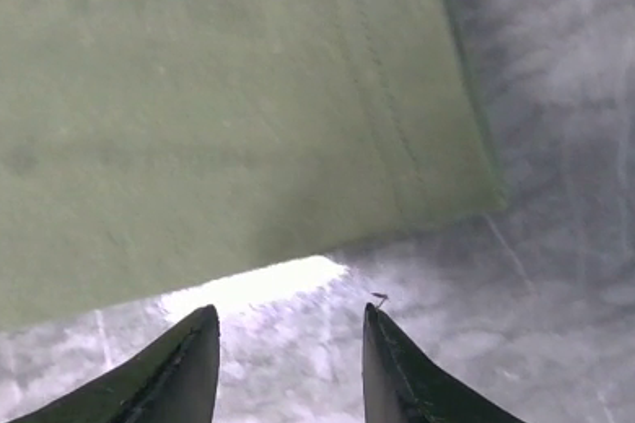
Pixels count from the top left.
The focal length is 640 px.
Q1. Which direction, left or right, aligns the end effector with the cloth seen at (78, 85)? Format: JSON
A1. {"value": "left"}

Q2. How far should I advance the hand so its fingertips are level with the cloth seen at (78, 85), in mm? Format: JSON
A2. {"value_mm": 64}

